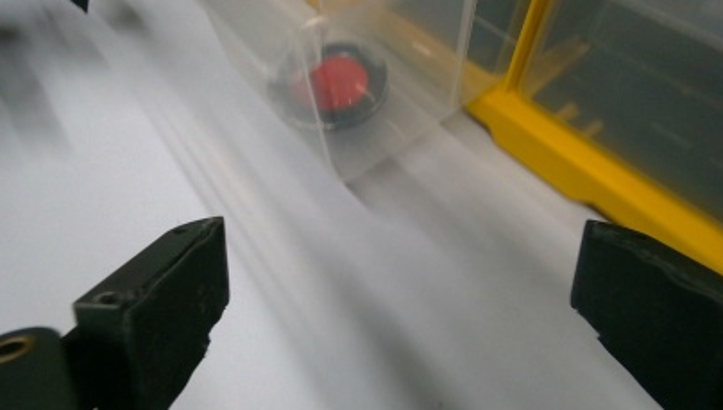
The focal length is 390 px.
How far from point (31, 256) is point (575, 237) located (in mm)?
266

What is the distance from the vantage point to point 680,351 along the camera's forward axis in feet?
0.22

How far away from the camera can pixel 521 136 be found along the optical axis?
7.64 inches

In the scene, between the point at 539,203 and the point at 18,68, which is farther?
the point at 18,68

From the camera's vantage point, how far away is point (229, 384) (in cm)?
15.7

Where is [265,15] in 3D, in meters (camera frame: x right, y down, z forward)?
(-0.070, -0.139, 0.283)

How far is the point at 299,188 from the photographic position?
0.20 metres

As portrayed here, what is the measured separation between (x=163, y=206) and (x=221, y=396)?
0.332 ft

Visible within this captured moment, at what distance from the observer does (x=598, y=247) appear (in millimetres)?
83

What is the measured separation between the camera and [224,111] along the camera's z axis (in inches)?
9.32

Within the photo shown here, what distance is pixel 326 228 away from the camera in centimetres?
19.2

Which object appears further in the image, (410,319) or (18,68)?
(18,68)

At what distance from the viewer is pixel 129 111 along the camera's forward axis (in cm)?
24.1

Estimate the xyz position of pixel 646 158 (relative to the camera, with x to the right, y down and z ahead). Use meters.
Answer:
(0.121, -0.020, 0.164)

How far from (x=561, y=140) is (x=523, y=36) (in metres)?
0.05

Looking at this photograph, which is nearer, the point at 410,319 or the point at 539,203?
the point at 410,319

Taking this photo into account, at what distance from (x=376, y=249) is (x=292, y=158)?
0.07 metres

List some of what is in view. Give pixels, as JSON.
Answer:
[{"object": "red-and-black disc", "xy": [337, 83]}]
